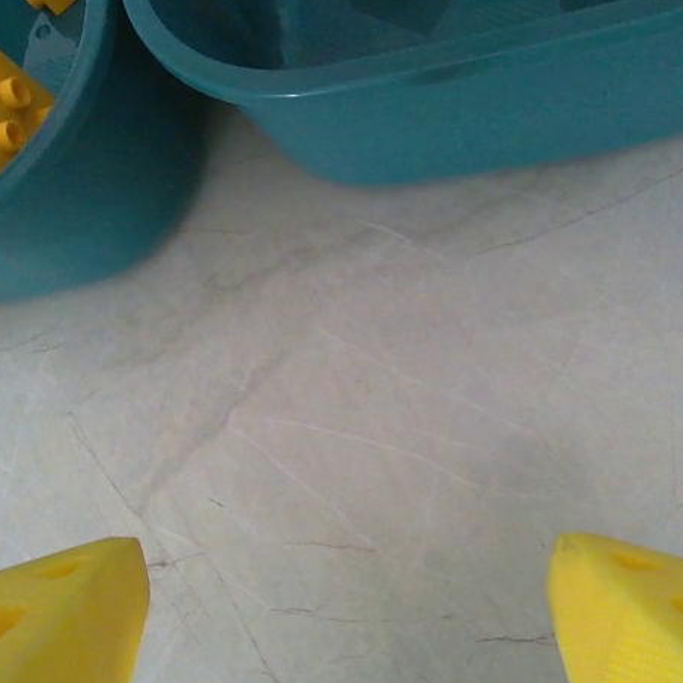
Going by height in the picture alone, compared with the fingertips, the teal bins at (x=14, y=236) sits higher.
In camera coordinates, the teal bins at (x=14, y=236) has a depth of 14.1cm.
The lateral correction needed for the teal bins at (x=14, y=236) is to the left.
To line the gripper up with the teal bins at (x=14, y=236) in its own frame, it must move 3.3cm up.
